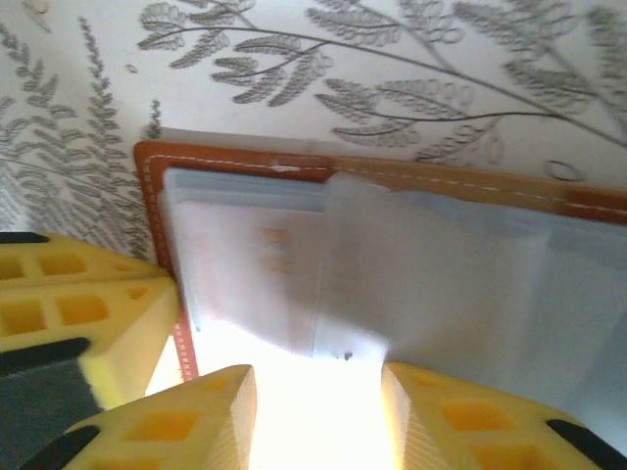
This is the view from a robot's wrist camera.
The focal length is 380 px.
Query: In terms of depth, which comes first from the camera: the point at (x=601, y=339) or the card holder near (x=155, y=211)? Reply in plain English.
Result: Looking at the point at (x=601, y=339) and the card holder near (x=155, y=211), what sits nearer the lens is the point at (x=601, y=339).
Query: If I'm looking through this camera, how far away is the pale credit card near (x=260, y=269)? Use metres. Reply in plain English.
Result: The pale credit card near (x=260, y=269) is at a depth of 0.100 m.
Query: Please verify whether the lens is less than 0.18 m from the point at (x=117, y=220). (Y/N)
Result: Y
